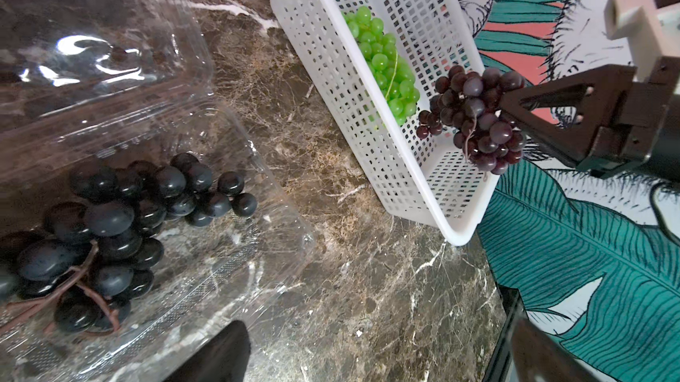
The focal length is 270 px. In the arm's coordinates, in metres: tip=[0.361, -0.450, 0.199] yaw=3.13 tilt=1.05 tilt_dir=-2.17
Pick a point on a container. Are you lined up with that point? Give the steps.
Container: pixel (108, 67)
Spot straight below the gripper: (223, 304)
Error right in the picture ≈ -0.105 m
Error up in the picture ≈ 0.153 m
Picture right, in the arm's axes = (cos(yaw), sin(yaw)) = (cos(3.13), sin(3.13)) = (-1.000, 0.012)
Picture up, in the arm's axes = (-sin(yaw), cos(yaw)) = (-0.012, -1.000)
Move = error right · picture right + error up · picture up = -0.105 · (-1.000, 0.012) + 0.153 · (-0.012, -1.000) = (0.103, -0.154) m
Target = tip + move = (0.361, -0.450) + (0.103, -0.154) = (0.464, -0.604) m
Distance to move = √(0.103² + (-0.154)²) = 0.185 m
Lined up (within 0.02 m)? 0.185 ≥ 0.02, so no
